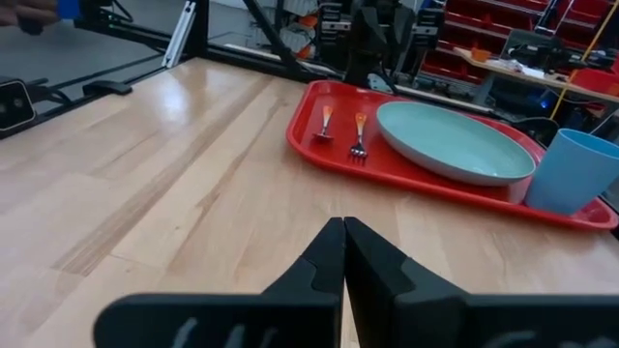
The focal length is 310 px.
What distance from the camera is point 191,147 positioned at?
0.373 metres

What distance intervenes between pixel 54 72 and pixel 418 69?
3.817 m

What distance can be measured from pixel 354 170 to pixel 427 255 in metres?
0.127

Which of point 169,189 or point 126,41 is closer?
point 169,189

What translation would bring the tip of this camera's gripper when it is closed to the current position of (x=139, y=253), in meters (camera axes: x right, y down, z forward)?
(-0.139, 0.040, 0.125)

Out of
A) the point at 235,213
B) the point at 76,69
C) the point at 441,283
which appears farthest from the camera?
the point at 76,69

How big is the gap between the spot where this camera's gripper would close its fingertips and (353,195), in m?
0.253

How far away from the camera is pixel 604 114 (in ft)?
9.613

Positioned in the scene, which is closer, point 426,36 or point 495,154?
point 426,36

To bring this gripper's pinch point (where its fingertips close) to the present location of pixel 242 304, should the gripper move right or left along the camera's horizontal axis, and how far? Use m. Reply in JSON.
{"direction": "left", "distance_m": 0.018}

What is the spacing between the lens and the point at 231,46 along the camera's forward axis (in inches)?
28.72

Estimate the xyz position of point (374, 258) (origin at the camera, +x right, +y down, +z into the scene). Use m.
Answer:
(0.015, 0.019, 0.074)

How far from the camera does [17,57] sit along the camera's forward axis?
2.411 meters

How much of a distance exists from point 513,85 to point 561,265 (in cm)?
314.8

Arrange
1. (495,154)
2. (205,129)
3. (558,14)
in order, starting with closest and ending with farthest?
(205,129)
(495,154)
(558,14)

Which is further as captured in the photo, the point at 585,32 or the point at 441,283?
the point at 585,32

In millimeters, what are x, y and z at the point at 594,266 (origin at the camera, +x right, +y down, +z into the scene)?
(314, 99, 343)

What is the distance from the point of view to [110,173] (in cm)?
30.2

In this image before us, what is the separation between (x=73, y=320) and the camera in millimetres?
185

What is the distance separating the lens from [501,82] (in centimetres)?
287.9

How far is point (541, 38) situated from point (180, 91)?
113.48 inches

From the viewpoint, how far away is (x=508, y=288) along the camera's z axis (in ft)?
0.938

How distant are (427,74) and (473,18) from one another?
0.845m

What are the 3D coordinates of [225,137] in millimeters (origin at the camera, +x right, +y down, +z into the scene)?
(-110, -51, 408)

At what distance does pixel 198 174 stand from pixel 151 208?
67 mm

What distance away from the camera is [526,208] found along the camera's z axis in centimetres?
37.5

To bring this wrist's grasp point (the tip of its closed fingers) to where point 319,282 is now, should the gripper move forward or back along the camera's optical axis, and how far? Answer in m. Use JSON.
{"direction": "back", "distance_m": 0.047}
